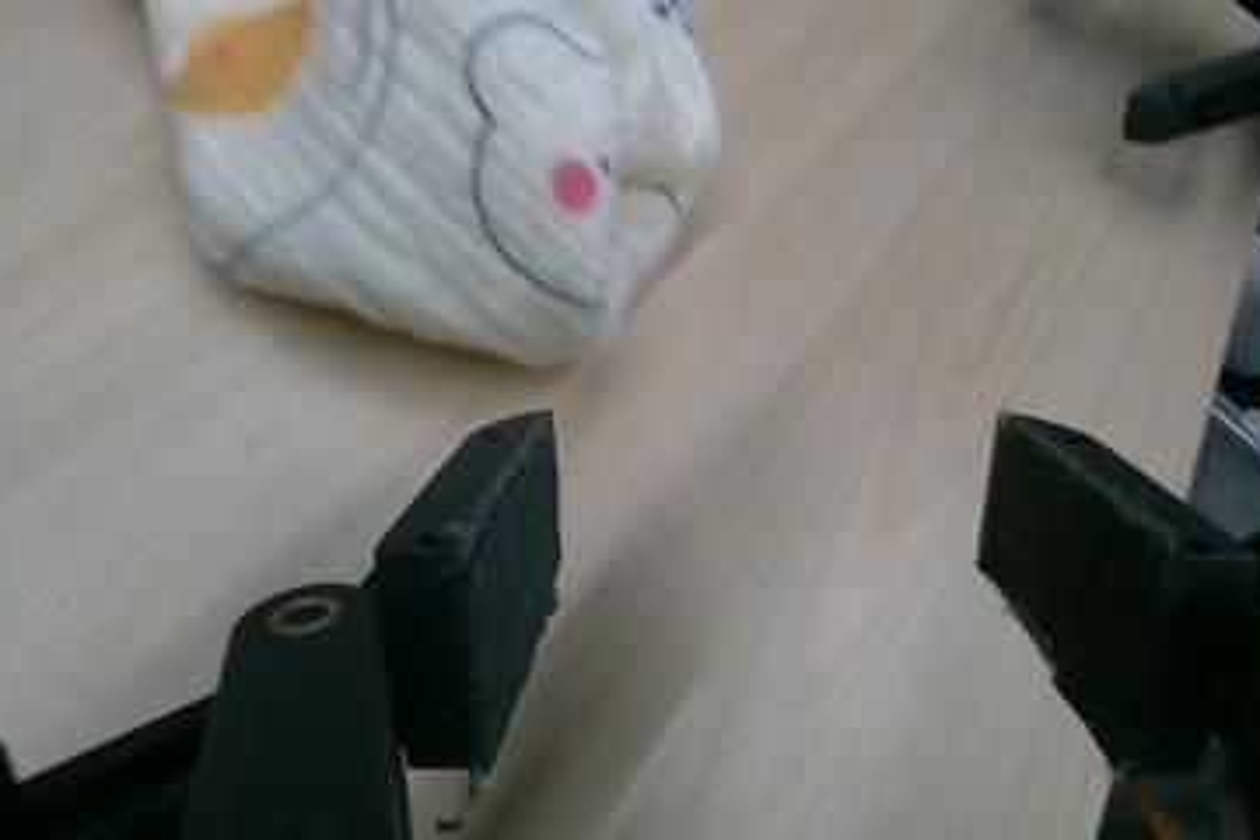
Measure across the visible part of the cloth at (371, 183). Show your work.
True size ≈ 9.7 cm
Endpoints: (183, 183), (701, 183)
Size in pixels = 701 − 183 = 518 px
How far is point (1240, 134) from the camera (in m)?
0.307
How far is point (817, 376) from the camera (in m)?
0.174
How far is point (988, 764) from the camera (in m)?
0.150
